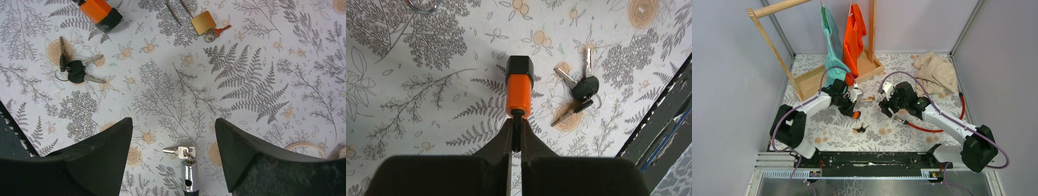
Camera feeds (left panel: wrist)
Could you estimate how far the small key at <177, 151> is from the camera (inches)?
10.5
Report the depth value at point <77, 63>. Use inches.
10.1
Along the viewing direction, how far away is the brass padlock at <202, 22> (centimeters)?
25.6
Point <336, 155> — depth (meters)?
0.282
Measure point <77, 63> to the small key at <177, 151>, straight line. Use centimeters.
19.6
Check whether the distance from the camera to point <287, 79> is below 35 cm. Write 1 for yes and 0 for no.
1
